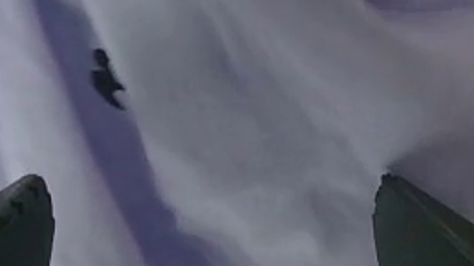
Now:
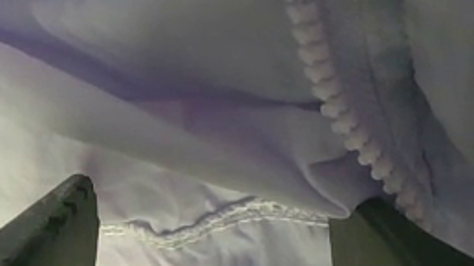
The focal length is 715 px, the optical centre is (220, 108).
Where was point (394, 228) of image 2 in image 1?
on the gripper
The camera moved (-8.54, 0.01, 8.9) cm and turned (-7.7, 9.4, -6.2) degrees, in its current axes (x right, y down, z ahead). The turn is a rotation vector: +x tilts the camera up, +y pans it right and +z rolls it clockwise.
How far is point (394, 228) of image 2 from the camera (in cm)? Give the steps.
In image 1: it moves with the camera, so can't triangulate
Depth by eye: about 11.1 cm
